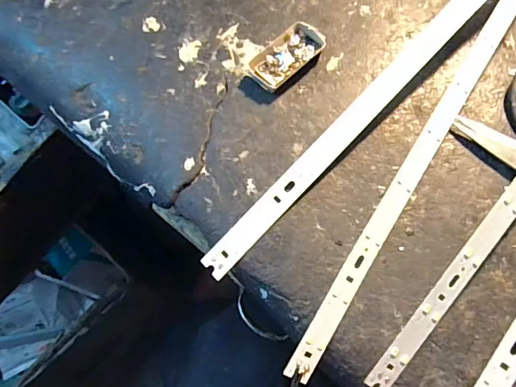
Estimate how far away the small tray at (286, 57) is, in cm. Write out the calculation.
Edge pixels: (255, 82), (317, 29)
Real size ≈ 5.1 cm
Apparent size = √((317 − 255)² + (82 − 29)²) = 82 px
Focal length ≈ 400 px
Depth = focal length × real size ÷ apparent size = 400 × 5.1 ÷ 82 = 24.9 cm
